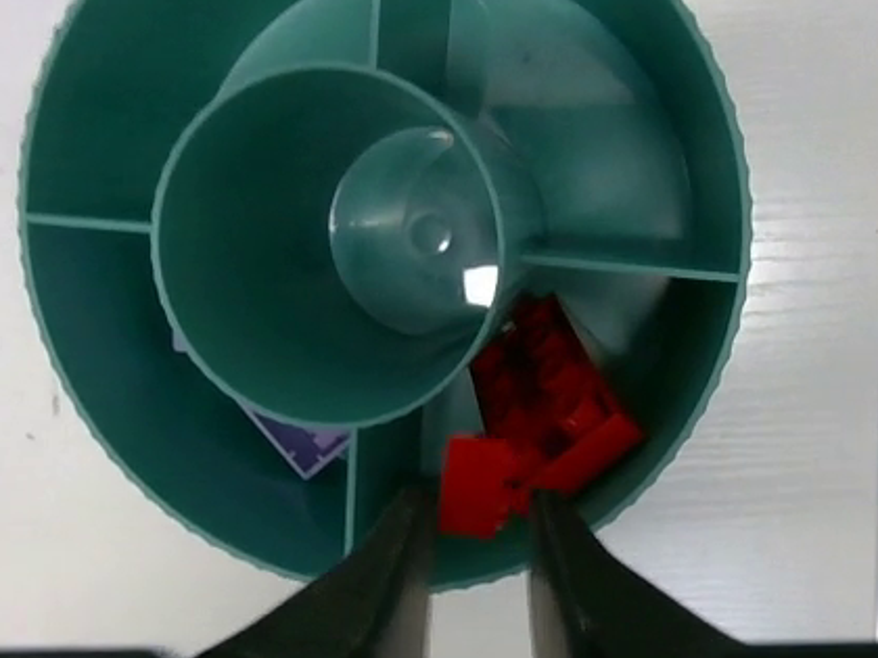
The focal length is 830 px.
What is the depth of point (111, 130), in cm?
18.8
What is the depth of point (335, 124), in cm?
18.5
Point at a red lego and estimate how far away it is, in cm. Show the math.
Pixel: (555, 423)
Endpoints: (447, 461), (595, 367)
Span in pixels = √((595 − 447)² + (461 − 367)²) = 175 px
Physical span ≈ 3.9 cm
Depth = focal length × physical span / span in pixels = 830 × 3.9 / 175 = 18.5 cm
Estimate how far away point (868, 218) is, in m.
0.24
